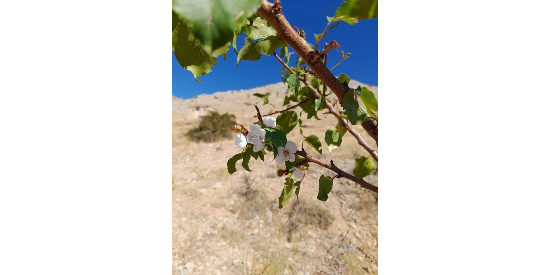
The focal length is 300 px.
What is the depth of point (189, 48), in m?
0.266
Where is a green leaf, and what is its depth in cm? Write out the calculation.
Position in the image: (194, 52)
Opposite edges: (172, 33), (211, 67)
Apparent size = sqrt((211 - 172)^2 + (67 - 33)^2) = 52 px
True size ≈ 4.5 cm
Depth = focal length * true size / apparent size = 300 * 4.5 / 52 = 26.0 cm
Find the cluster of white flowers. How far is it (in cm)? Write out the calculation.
Position in the image: (260, 145)
Opposite edges: (237, 133), (303, 171)
Apparent size = sqrt((303 - 237)^2 + (171 - 133)^2) = 76 px
True size ≈ 8.8 cm
Depth = focal length * true size / apparent size = 300 * 8.8 / 76 = 34.7 cm
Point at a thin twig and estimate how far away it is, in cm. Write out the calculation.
Position in the image: (332, 166)
Opposite edges: (254, 105), (377, 192)
Apparent size = sqrt((377 - 254)^2 + (192 - 105)^2) = 151 px
True size ≈ 20.3 cm
Depth = focal length * true size / apparent size = 300 * 20.3 / 151 = 40.3 cm
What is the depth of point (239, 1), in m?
0.165
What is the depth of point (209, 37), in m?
0.154
